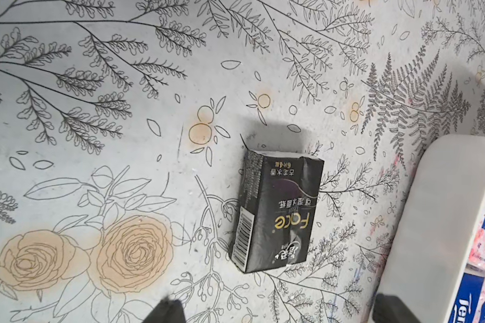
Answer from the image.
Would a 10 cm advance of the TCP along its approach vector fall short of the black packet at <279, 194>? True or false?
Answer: False.
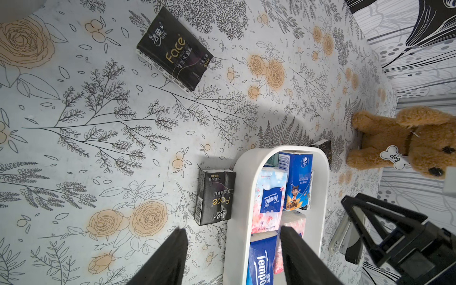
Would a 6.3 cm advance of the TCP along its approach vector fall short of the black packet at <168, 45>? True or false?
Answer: True.
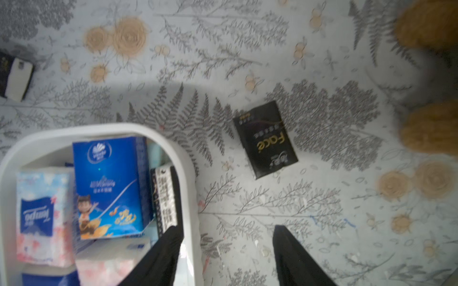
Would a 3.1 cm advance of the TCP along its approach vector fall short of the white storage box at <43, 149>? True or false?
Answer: True.
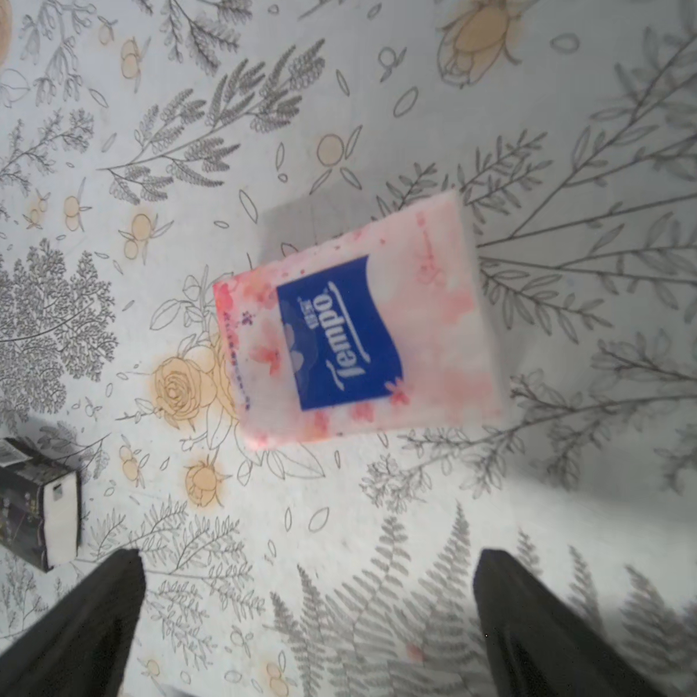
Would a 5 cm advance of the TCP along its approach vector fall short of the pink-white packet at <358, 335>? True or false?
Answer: False.
